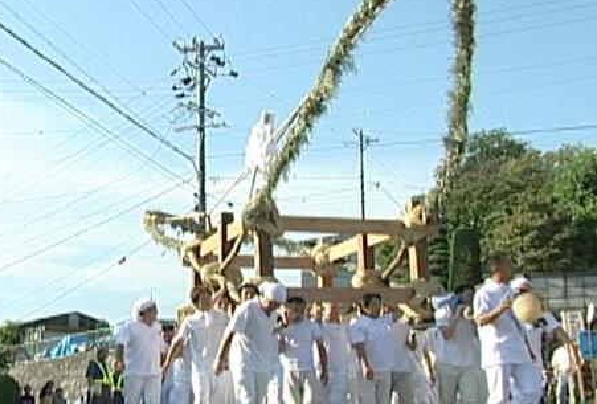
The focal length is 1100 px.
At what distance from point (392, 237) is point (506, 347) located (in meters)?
5.62

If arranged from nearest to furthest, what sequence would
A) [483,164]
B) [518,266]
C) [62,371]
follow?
[62,371] < [518,266] < [483,164]

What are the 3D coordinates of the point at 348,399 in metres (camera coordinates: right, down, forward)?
(0.64, 2.49, 13.83)

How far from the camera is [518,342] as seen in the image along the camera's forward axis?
462 inches

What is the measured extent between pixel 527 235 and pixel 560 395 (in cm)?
2323

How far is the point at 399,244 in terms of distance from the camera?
59.5ft

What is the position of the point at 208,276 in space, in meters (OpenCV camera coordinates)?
(-1.40, 1.15, 17.03)

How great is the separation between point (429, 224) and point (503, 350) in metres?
4.90

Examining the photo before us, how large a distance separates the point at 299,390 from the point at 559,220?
118 ft

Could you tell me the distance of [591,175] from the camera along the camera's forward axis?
4809 centimetres

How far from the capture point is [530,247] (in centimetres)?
4676

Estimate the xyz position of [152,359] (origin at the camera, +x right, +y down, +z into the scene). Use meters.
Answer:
(-1.92, 2.08, 14.43)

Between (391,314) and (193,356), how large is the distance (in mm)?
2639

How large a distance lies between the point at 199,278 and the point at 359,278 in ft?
10.1

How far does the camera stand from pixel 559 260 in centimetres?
4658

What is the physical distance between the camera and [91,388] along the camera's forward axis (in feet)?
69.6

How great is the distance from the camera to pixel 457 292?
13777 mm

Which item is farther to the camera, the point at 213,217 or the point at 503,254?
the point at 213,217

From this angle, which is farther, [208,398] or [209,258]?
[209,258]

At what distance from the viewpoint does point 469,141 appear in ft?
48.3

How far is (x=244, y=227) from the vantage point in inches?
629

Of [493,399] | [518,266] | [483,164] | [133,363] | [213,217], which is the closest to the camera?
[493,399]

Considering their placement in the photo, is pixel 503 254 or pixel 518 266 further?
pixel 518 266
